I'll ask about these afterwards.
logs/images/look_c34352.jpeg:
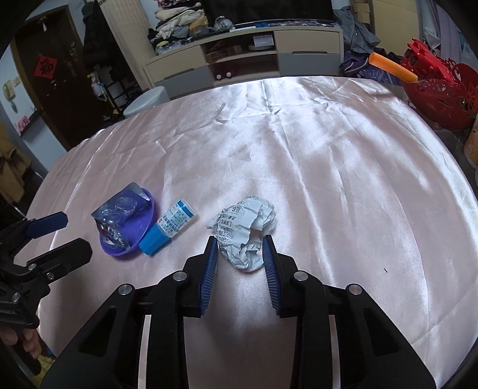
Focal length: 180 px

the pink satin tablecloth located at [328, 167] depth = 6in.
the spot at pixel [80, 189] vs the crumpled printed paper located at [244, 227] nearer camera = The crumpled printed paper located at [244, 227].
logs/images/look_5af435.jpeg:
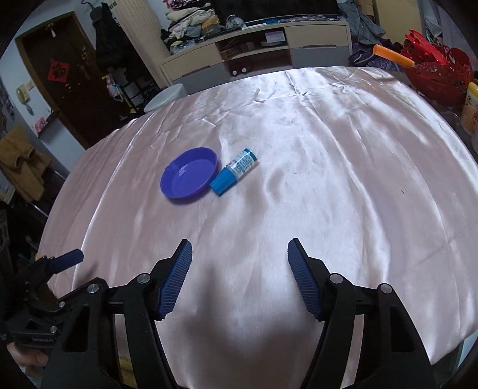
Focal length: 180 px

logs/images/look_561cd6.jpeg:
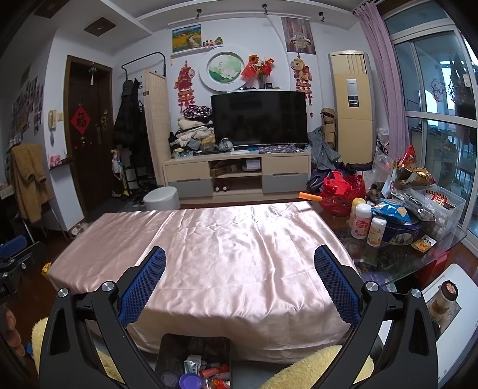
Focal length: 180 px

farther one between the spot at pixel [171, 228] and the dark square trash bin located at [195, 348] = The spot at pixel [171, 228].
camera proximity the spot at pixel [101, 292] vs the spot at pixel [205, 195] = The spot at pixel [101, 292].
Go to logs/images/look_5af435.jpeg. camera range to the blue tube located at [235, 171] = 7in.
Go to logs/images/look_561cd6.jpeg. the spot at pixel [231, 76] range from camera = 76in.
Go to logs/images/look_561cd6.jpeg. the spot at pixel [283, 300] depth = 13in.
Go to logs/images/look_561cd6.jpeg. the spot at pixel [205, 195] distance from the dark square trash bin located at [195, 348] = 60in.
